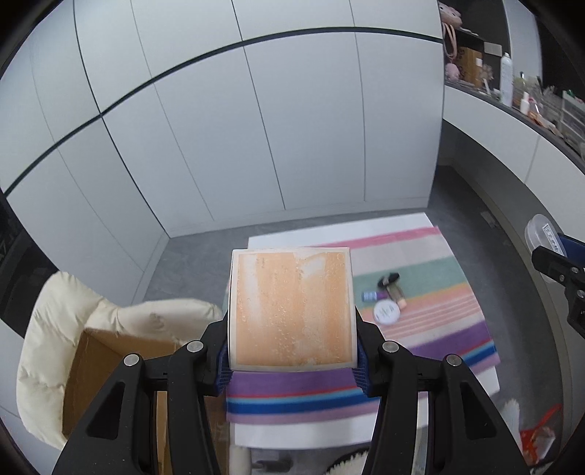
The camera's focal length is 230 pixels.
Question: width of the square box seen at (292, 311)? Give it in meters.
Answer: 0.05 meters

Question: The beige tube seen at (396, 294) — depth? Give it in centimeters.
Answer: 44 centimeters

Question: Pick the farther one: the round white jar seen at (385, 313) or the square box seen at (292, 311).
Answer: the round white jar

